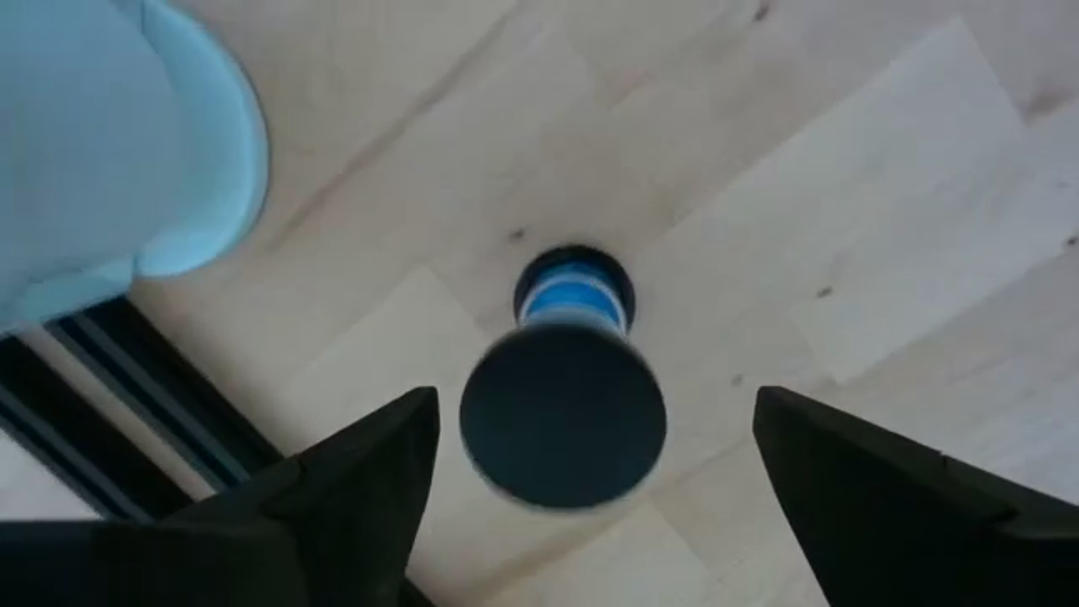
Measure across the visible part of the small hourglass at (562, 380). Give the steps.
Actual size ≈ 4.0 cm
Opposite edges: (459, 409), (643, 358)
Size in the image = √((643 − 459)² + (409 − 358)²) = 191 px
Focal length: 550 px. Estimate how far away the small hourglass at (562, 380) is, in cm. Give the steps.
Distance = focal length × actual size ÷ size in the image = 550 × 4.0 ÷ 191 = 11.5 cm
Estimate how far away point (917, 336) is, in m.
0.202
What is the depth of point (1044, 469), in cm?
21.5
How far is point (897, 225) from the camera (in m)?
0.190
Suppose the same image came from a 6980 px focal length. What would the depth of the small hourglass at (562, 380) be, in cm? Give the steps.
Distance = focal length × actual size ÷ size in the image = 6980 × 4.0 ÷ 191 = 146.2 cm
